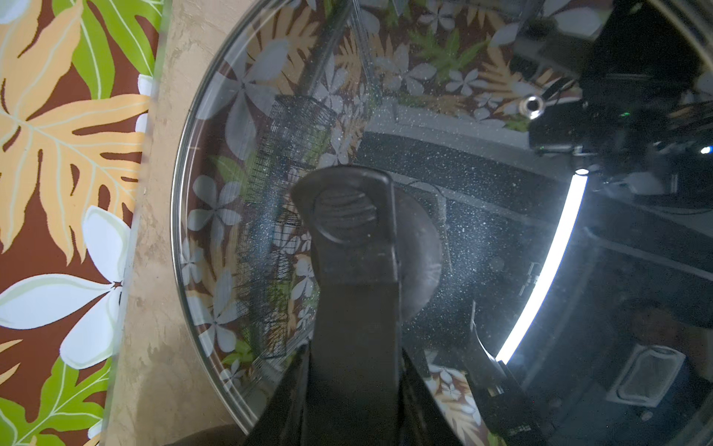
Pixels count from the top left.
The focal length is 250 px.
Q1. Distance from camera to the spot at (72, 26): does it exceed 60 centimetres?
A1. no

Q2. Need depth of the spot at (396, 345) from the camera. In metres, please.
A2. approx. 0.082 metres

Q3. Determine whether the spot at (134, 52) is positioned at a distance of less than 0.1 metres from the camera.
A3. no

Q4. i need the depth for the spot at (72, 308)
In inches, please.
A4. approx. 12.8 inches

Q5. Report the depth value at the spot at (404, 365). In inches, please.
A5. approx. 3.2 inches

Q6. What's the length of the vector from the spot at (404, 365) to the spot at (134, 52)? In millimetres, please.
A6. approx. 437 millimetres

